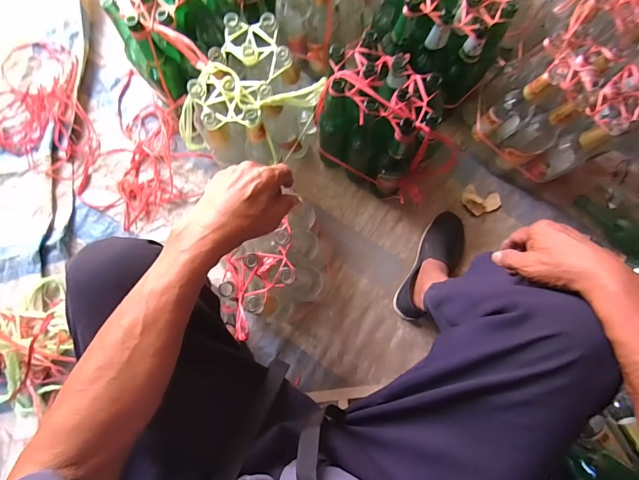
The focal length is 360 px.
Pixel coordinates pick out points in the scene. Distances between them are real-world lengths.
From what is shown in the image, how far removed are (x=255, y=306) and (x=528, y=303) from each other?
1.236ft

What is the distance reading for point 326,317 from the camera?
79.2 cm

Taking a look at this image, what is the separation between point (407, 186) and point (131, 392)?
60.1 cm

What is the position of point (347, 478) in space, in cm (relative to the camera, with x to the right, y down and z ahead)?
(3.0, 25.2, 37.1)

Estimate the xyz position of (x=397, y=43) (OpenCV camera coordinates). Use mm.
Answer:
(154, -383, 698)

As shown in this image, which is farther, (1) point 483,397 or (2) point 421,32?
(2) point 421,32

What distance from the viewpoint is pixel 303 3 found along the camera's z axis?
75.2 cm

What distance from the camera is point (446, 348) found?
0.436 m

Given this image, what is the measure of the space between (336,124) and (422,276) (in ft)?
1.175

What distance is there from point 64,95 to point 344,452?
3.277ft

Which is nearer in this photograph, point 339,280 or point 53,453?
point 53,453

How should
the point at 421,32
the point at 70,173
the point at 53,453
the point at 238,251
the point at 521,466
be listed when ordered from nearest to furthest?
the point at 53,453, the point at 521,466, the point at 238,251, the point at 421,32, the point at 70,173

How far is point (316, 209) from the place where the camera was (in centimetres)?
85.0

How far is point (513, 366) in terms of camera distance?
353 mm

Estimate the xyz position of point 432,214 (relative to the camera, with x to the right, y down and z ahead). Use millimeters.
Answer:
(263, -59, 820)

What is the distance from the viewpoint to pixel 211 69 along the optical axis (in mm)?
636

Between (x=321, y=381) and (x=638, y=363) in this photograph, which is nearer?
(x=638, y=363)

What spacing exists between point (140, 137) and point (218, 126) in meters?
0.368

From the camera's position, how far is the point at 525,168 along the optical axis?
2.584ft

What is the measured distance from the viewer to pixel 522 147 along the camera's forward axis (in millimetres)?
754

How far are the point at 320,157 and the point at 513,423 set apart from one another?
0.666m

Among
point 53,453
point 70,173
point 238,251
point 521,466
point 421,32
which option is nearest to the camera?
point 53,453

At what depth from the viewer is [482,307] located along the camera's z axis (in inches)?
17.06
